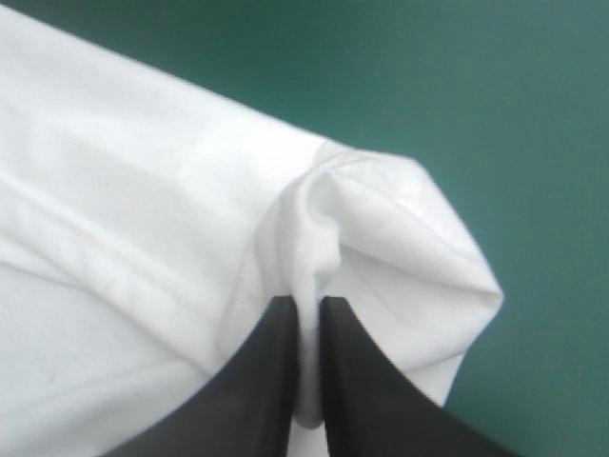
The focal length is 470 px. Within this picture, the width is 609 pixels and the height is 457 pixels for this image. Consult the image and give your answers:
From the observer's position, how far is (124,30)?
23.0 centimetres

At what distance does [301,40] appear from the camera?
0.217 metres

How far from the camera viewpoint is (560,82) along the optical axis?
0.640 feet

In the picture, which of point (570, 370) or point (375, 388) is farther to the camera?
point (570, 370)

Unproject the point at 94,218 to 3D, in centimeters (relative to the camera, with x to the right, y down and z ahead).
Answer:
(-8.1, 0.5, 18.3)

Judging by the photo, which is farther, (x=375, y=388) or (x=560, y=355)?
(x=560, y=355)

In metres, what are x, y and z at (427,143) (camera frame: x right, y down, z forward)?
(0.051, -0.026, 0.193)

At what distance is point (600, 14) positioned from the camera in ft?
0.668

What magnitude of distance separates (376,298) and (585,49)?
0.139m

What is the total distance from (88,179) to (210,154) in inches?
1.96

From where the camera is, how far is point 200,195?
0.588 ft

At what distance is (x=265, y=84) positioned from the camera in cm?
21.2

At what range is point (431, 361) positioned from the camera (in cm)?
15.7

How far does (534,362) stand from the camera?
161 mm

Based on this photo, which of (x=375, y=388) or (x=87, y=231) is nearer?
(x=375, y=388)

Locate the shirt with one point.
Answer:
[314,219]

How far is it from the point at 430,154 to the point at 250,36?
0.101 m

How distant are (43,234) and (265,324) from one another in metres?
0.121
